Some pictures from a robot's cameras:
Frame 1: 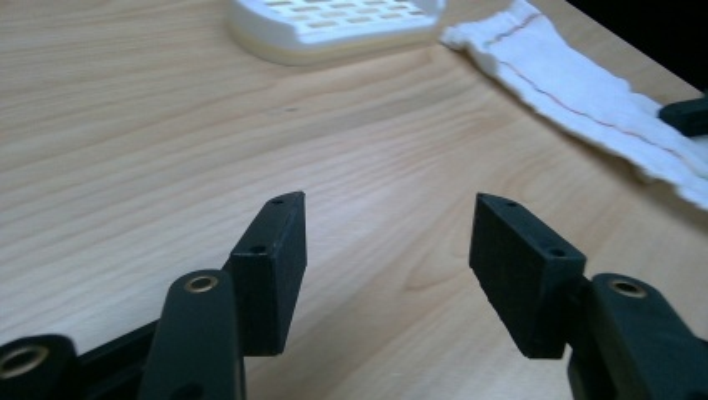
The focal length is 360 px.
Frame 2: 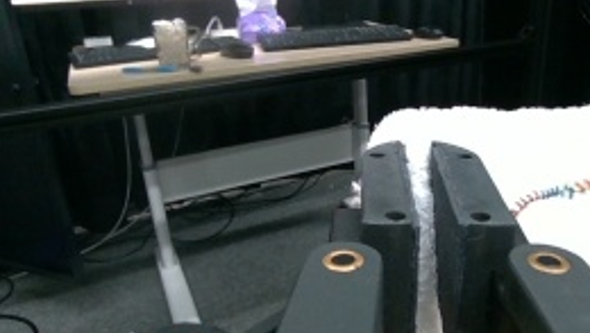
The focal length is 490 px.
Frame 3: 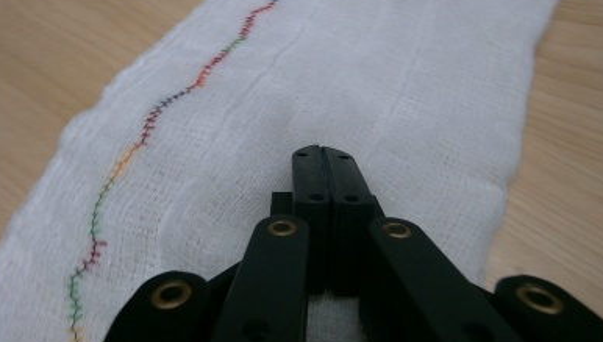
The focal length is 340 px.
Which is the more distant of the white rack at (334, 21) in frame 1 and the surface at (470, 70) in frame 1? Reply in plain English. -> Ranking the white rack at (334, 21) in frame 1 and the surface at (470, 70) in frame 1 by depth, the farther comes out as the surface at (470, 70) in frame 1.
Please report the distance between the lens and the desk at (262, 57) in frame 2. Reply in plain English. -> Relative to the camera, the desk at (262, 57) in frame 2 sits at a depth of 1263 mm.
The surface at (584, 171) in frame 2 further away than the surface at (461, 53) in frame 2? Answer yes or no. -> no
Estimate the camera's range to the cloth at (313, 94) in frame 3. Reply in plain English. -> From where the picture was taken, the cloth at (313, 94) in frame 3 is about 132 mm away.
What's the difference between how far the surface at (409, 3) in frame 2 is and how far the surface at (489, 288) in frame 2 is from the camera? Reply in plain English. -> From the viewpoint, the surface at (409, 3) in frame 2 is farther than the surface at (489, 288) in frame 2 by approximately 2065 mm.
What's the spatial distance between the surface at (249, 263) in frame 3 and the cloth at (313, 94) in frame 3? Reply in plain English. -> The distance separating the surface at (249, 263) in frame 3 and the cloth at (313, 94) in frame 3 is roughly 86 mm.
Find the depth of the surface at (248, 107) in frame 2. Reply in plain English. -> The distance from the camera to the surface at (248, 107) in frame 2 comes out to 2029 mm.
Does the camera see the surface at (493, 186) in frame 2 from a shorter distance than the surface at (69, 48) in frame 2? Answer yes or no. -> yes
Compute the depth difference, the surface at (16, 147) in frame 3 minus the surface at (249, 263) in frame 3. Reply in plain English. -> The front-to-back separation from the surface at (249, 263) in frame 3 back to the surface at (16, 147) in frame 3 is 70 mm.
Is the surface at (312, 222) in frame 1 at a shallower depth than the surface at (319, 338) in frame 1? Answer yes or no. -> no
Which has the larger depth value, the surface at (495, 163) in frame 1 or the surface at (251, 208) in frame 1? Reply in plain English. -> Comparing the surface at (251, 208) in frame 1 and the surface at (495, 163) in frame 1, the more distant object is the surface at (495, 163) in frame 1.
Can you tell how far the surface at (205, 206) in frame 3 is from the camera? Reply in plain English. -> The surface at (205, 206) in frame 3 is at a depth of 101 mm.
